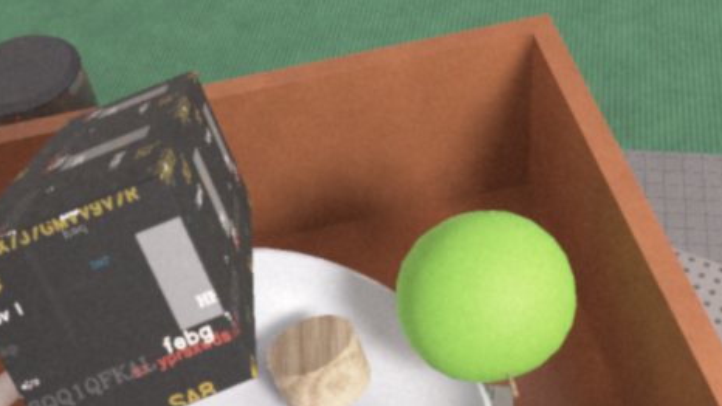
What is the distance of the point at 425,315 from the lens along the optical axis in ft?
1.387

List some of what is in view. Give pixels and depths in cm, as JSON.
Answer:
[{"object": "cylinder", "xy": [319, 366], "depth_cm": 44.1}, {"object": "box", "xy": [118, 268], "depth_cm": 29.1}]

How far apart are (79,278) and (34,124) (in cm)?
25.0

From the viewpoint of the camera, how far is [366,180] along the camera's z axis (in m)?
0.581

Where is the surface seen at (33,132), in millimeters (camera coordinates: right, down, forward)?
(-169, -36, 512)

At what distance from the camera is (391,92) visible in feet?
1.754

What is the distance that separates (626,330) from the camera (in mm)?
467

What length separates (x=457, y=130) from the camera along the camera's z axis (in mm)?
565

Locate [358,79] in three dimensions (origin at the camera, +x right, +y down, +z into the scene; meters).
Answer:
(-0.001, -0.065, 0.524)

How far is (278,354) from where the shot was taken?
460 millimetres

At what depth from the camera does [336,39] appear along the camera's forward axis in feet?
5.674

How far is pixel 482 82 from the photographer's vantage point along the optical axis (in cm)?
54.2
